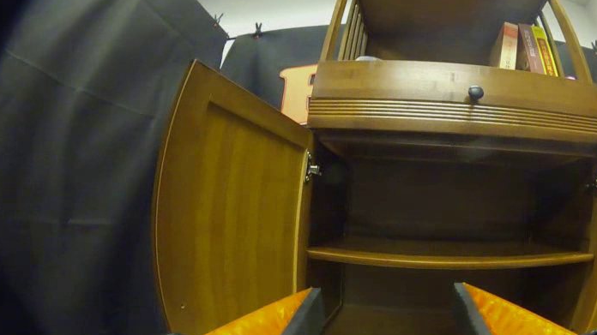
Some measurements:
Prompt: Is the spot at pixel (249, 202) nearer to the camera than the spot at pixel (419, 290), or the other way round? Reply in plain English.
Response: Between the spot at pixel (249, 202) and the spot at pixel (419, 290), the nearer to the camera turns out to be the spot at pixel (249, 202).

Prompt: Which is farther away in this picture, the spot at pixel (507, 197) or the spot at pixel (170, 183)? Reply in plain English.
Response: Between the spot at pixel (507, 197) and the spot at pixel (170, 183), the greater distance from the camera belongs to the spot at pixel (507, 197).

Prompt: Compare the depth of the spot at pixel (295, 243) and the spot at pixel (239, 122); which is closer to the camera? Reply in plain English.
Response: Between the spot at pixel (239, 122) and the spot at pixel (295, 243), the nearer to the camera turns out to be the spot at pixel (239, 122).

Prompt: How far is the spot at pixel (419, 290) from the spot at pixel (507, 197)? A rough figure will do. Reply in plain English.
Response: The vector from the spot at pixel (419, 290) to the spot at pixel (507, 197) has a length of 40 centimetres.

Prompt: What distance is the spot at pixel (526, 138) from the camera at? A rough figure will do. Reply in plain English.
Response: The camera is separated from the spot at pixel (526, 138) by 31 centimetres.

Prompt: need distance the spot at pixel (239, 122) to the spot at pixel (170, 183)
A rough figure will do. Reply in plain English.
Response: The segment joining the spot at pixel (239, 122) and the spot at pixel (170, 183) has a length of 12 centimetres.

